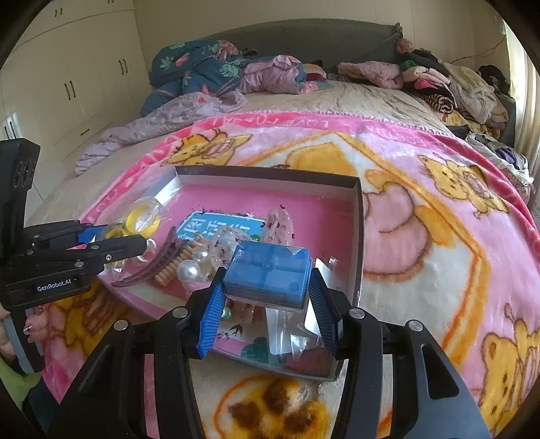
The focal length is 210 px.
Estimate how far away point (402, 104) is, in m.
0.70
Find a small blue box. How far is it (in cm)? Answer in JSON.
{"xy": [265, 275], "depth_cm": 10.2}
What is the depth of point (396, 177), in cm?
29.2
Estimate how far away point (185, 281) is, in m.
0.17
